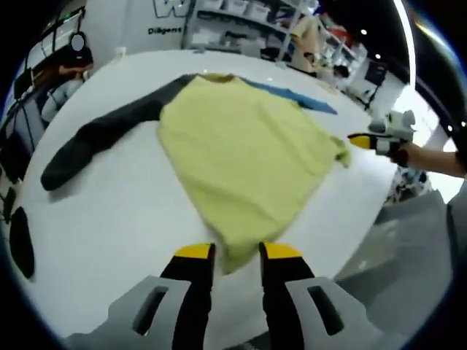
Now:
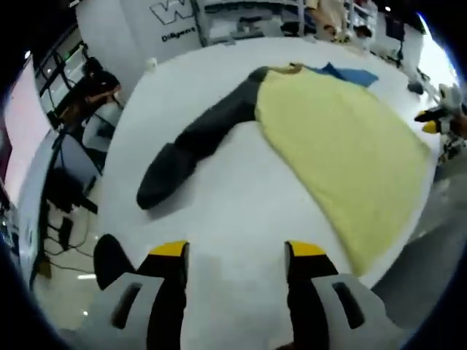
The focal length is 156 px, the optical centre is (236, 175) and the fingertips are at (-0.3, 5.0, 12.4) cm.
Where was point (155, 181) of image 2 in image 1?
[58, 165]
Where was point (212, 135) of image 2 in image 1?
[113, 130]
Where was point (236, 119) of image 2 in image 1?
[141, 118]
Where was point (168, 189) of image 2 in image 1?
[66, 175]
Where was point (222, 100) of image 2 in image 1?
[143, 97]
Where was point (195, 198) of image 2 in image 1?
[85, 188]
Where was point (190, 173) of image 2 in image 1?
[86, 162]
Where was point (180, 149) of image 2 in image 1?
[82, 138]
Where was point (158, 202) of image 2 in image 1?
[59, 185]
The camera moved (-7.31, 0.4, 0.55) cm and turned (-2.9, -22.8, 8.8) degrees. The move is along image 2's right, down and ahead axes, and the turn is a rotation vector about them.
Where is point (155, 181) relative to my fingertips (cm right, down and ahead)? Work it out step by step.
Match in image 1: (58, 165)
Lens distortion: too large to triangulate
Estimated depth ~ 16.3 cm
Right of the camera ~ -9.4 cm
Down from the camera ~ 0.6 cm
Offset = (right, down, depth) - fingertips = (-9.4, 0.6, 16.3) - (-0.3, 5.0, 12.4) = (-9.1, -4.4, 3.9) cm
Between the fingers? no
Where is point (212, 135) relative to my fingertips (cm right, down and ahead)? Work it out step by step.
Match in image 1: (113, 130)
Lens distortion: too large to triangulate
Estimated depth ~ 20.7 cm
Right of the camera = (x - centre x) * depth / focal length = (212 - 236) * 20.7 / 156 = -3.2 cm
Down from the camera = (y - centre y) * depth / focal length = (135 - 175) * 20.7 / 156 = -5.3 cm
Offset = (right, down, depth) - fingertips = (-3.2, -5.3, 20.7) - (-0.3, 5.0, 12.4) = (-2.9, -10.3, 8.3) cm
Between the fingers? no
